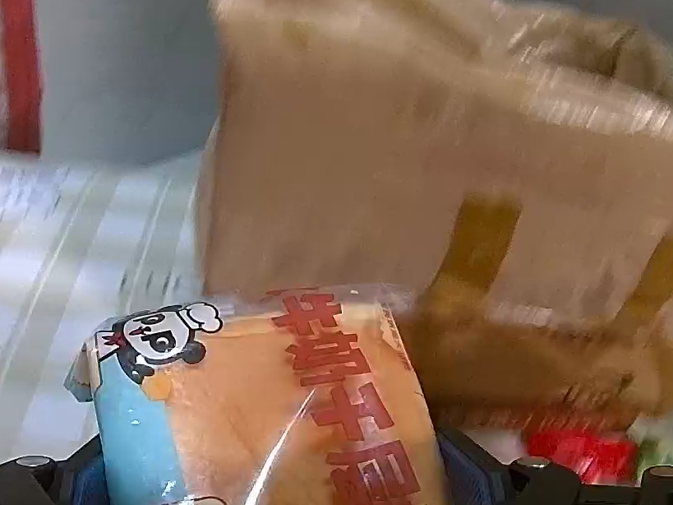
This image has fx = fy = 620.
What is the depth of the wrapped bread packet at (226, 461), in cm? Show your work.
True span ~ 6.9 cm
Edges: (108, 480), (434, 429)
Span in pixels = sqrt((434 - 108)**2 + (480 - 429)**2) = 330 px
Depth = focal length * true span / span in pixels = 620 * 6.9 / 330 = 13.0 cm
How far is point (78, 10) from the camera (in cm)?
104.4
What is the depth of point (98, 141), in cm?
127.1
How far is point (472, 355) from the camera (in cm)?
30.6
